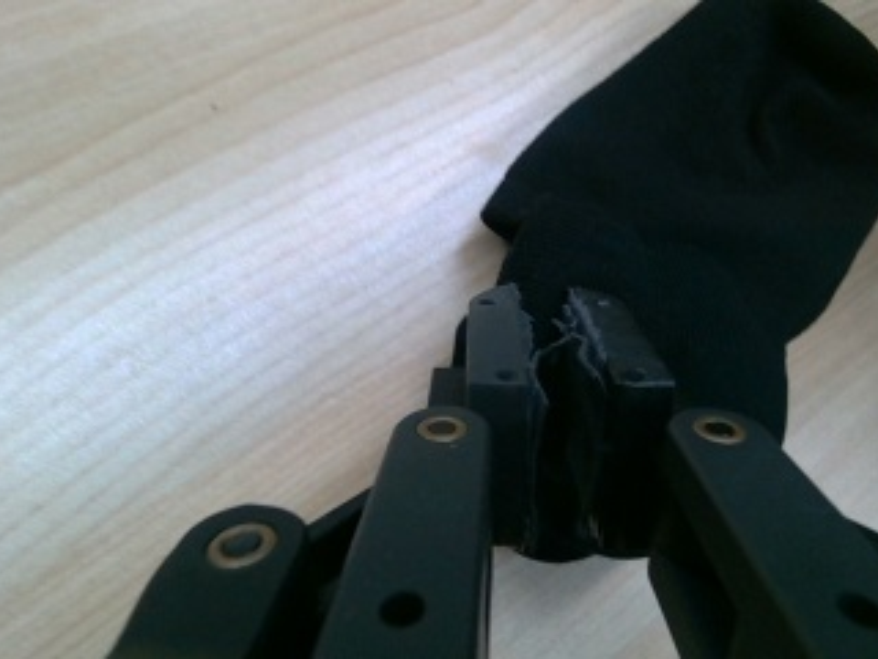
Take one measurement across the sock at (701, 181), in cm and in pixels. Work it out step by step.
Physical size ≈ 9.5 cm
Edge pixels: (557, 117), (856, 250)
Apparent size = √((856 − 557)² + (250 − 117)²) = 327 px
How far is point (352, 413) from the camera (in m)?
0.138
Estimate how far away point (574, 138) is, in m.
0.147
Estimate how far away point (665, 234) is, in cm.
14.1
